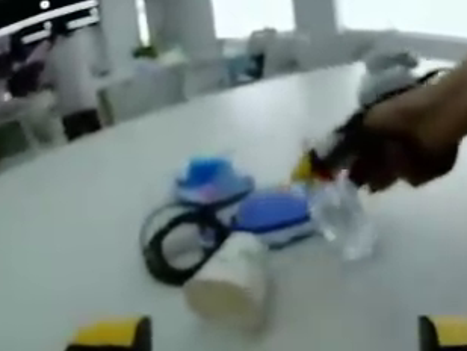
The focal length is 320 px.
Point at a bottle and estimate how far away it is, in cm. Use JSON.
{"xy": [337, 212], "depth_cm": 35.6}
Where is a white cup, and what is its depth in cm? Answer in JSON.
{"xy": [227, 292], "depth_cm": 26.4}
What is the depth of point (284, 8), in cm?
329.5
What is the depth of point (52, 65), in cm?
204.7
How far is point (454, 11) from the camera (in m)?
1.944
